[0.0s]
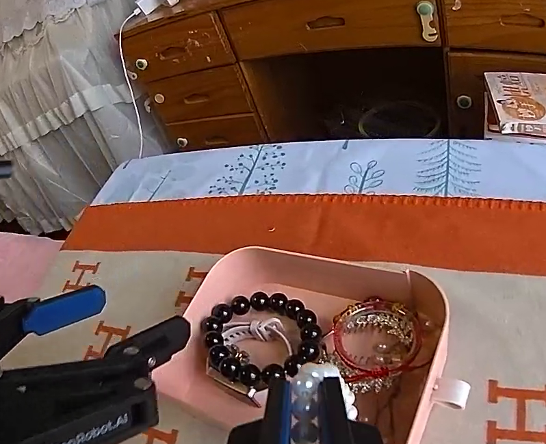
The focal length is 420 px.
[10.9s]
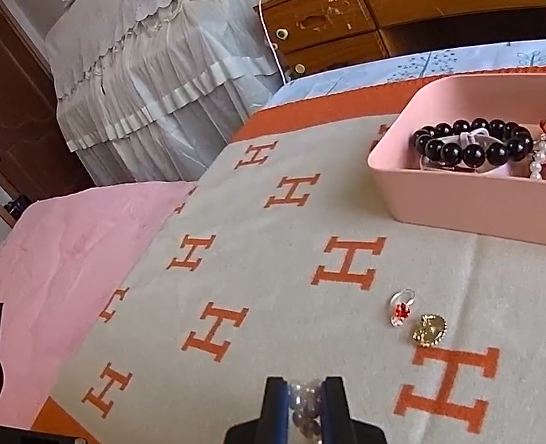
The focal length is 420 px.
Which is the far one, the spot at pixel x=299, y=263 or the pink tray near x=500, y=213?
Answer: The spot at pixel x=299, y=263 is further away.
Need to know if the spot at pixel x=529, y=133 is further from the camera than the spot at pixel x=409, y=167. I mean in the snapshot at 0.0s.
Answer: yes
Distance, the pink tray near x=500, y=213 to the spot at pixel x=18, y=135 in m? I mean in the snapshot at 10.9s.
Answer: roughly 3.451 meters
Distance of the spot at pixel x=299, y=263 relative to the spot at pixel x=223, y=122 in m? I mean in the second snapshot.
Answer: That's roughly 1.227 meters.
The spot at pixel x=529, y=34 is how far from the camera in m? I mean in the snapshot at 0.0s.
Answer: Looks like 0.663 meters.
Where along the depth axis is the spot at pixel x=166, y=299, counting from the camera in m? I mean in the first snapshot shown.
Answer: Somewhere near 0.371 meters.
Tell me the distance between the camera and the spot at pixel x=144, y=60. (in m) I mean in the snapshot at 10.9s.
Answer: Close to 1.433 meters.
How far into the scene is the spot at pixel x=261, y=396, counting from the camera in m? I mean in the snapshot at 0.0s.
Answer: That's 0.258 meters.
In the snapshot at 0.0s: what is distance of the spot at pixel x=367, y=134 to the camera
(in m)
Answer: It's about 1.151 meters away.
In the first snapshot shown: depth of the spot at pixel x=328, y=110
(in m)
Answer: Depth: 1.301 meters.
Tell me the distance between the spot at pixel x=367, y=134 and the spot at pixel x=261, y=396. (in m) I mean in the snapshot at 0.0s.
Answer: Somewhere around 1.003 meters.
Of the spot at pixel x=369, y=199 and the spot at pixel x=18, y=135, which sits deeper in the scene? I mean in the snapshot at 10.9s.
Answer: The spot at pixel x=18, y=135.
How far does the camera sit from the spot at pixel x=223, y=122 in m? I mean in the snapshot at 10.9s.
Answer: Maybe 1.451 meters.
